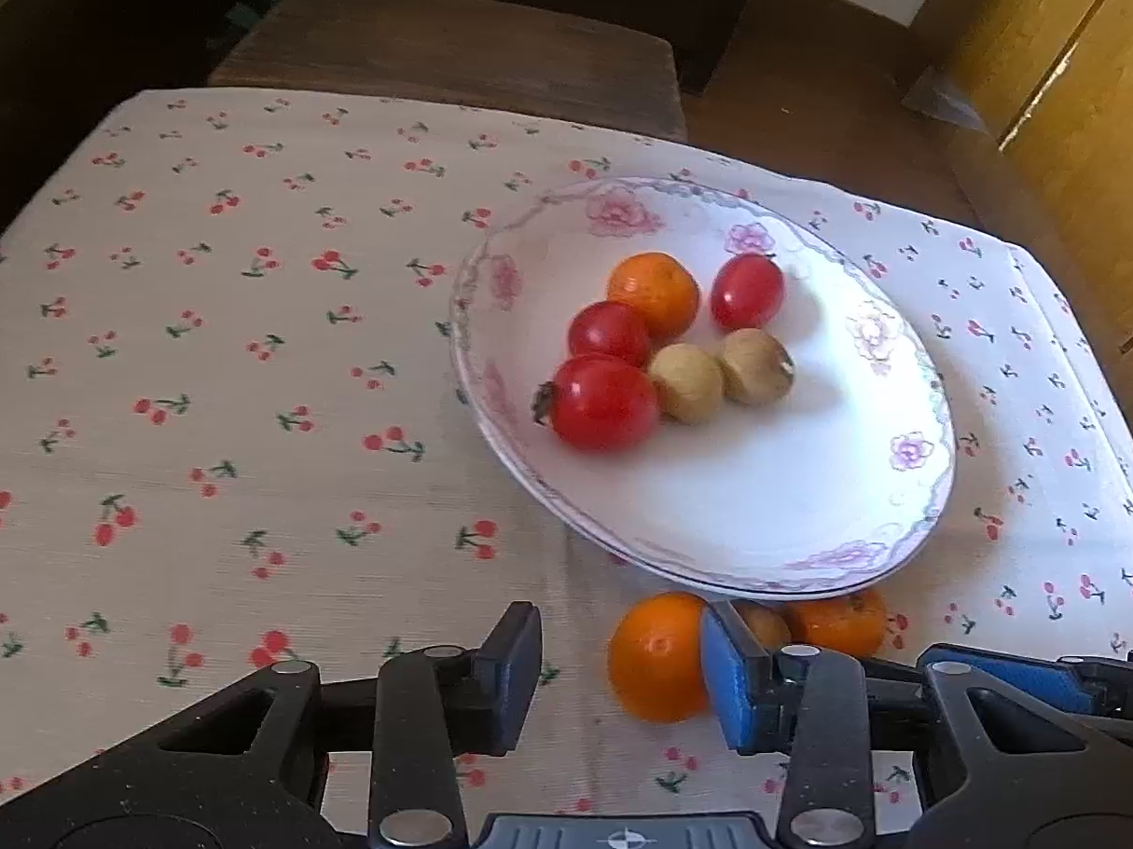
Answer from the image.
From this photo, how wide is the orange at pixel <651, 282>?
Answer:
33 mm
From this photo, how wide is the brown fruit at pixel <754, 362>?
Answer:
25 mm
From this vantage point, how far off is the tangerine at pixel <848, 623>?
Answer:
199 mm
